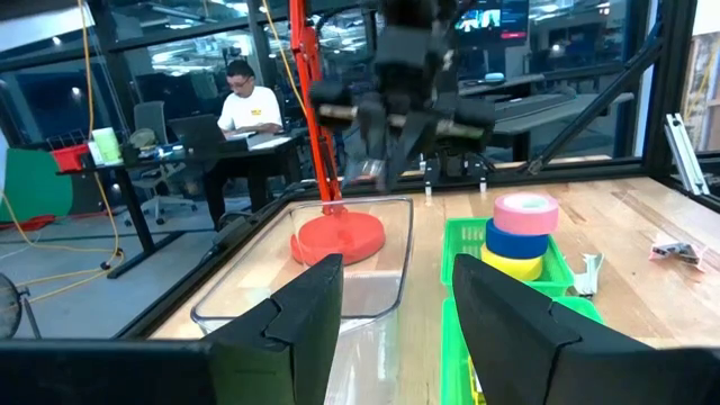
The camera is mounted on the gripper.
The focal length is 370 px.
(1) What's the depth of point [587, 86] in this frame? Give it in m. Tell me briefly.
Solution: About 3.32 m.
(2) I need the actual distance from point [46, 172] to point [606, 323], not the on-screen one. Give it in m. Tell me briefly.
Solution: Roughly 4.14 m.
(3) Find out if point [96, 122] is farther than 1.9 m from the camera
Answer yes or no.
Solution: yes
(4) I'm trying to figure out if point [606, 323] or point [75, 17] is closer to the camera. Which? Tell me briefly.
Solution: Looks like point [606, 323].
(5) Point [434, 69] or point [46, 172], which one's closer? Tell me briefly.
Solution: Closer: point [434, 69]
(6) Report the depth value at point [16, 203]. Give it in m. Answer in a sentence.
Solution: Its depth is about 3.13 m.
(7) Distance, point [587, 86] to point [75, 17]? Give it in m. Tell me briefly.
Solution: Best guess: 4.85 m.
